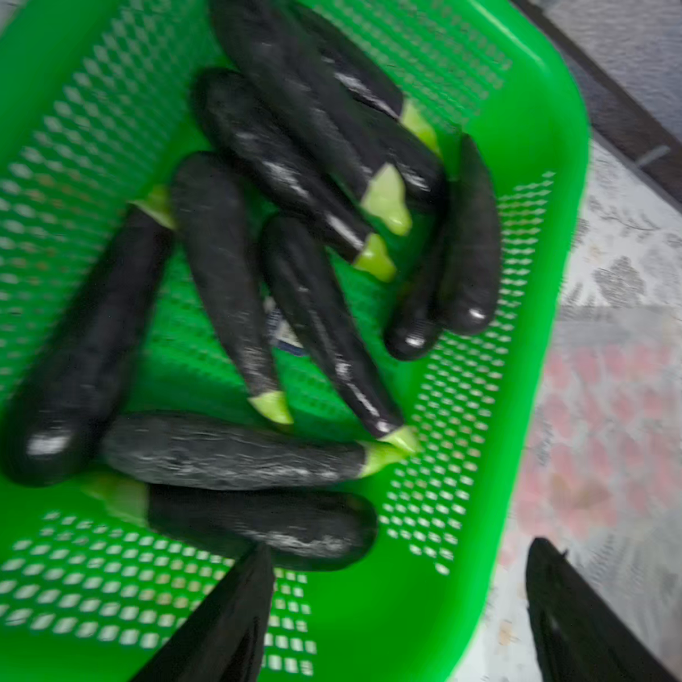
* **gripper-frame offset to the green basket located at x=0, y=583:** Left: 151 millimetres, down: 56 millimetres, forward: 29 millimetres.
